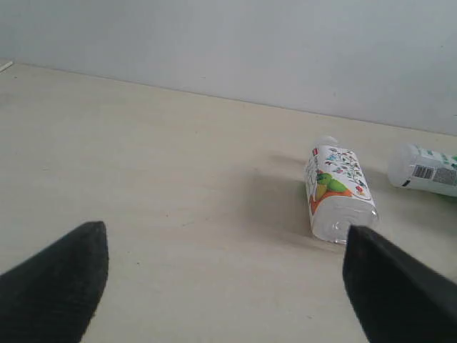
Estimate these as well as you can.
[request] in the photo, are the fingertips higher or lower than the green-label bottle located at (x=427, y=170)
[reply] In the photo, the fingertips appear lower than the green-label bottle located at (x=427, y=170).
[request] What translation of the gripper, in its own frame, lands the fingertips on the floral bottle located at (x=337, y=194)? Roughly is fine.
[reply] Go 111 millimetres to the right, 93 millimetres down and 224 millimetres forward.
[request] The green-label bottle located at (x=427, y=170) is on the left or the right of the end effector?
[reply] For the green-label bottle located at (x=427, y=170), it's right.
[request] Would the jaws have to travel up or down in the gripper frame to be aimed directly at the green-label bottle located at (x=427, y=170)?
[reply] It's down.
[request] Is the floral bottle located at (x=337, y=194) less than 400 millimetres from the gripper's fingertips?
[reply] Yes.
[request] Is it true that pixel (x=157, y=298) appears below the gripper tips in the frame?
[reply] Yes.
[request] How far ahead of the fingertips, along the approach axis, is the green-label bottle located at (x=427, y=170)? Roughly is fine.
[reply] It's 337 millimetres.
